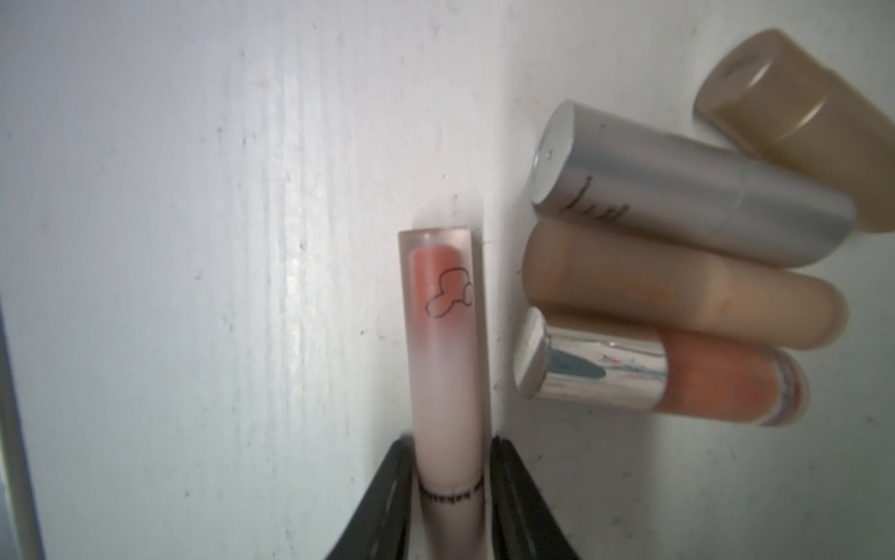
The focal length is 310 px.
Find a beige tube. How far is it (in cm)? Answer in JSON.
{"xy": [601, 271], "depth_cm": 7.4}
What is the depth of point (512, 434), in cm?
9.7
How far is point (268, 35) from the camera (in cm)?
7.4
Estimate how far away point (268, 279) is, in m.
0.083
